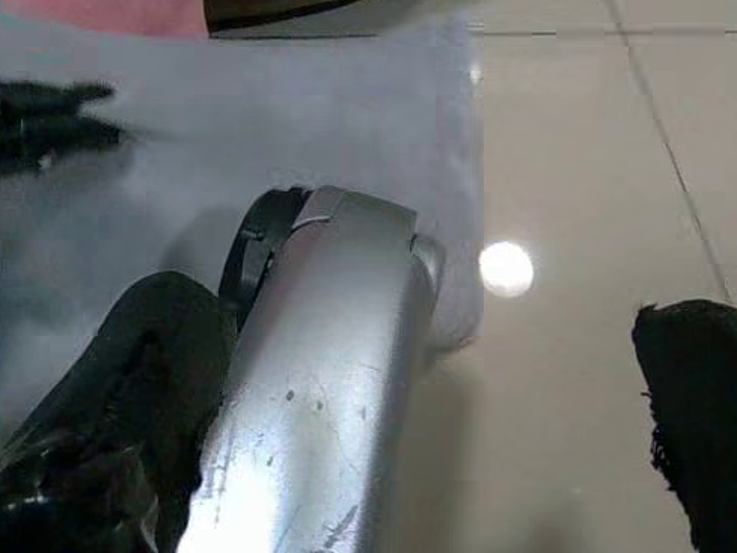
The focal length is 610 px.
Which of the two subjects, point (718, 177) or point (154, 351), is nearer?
point (154, 351)

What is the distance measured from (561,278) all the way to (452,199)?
12.1cm

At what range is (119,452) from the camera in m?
0.07

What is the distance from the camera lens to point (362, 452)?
0.547ft

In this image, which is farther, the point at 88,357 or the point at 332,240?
the point at 332,240

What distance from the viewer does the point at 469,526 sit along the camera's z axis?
0.45m

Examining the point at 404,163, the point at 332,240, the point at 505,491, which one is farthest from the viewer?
the point at 404,163

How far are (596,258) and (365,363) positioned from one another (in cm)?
43.4

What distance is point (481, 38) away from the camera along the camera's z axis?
2.191 ft

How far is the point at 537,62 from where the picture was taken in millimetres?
661

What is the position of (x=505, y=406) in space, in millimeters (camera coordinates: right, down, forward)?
(110, 104, 493)

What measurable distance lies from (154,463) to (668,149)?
0.67m

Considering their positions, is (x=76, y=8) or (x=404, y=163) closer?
(x=76, y=8)

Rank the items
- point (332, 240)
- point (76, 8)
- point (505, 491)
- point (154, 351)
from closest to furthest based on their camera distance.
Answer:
point (154, 351) < point (332, 240) < point (76, 8) < point (505, 491)

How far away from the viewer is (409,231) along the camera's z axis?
0.783ft

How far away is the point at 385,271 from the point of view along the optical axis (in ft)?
0.71

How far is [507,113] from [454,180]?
110 mm

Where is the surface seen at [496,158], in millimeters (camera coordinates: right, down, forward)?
(126, -116, 599)

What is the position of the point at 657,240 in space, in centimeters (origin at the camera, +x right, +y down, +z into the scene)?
(27.7, -3.5, 57.9)

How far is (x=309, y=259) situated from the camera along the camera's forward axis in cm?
21.6

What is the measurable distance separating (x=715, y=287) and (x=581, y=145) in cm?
18.7

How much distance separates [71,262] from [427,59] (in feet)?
1.32

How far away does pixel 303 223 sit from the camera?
0.24 meters
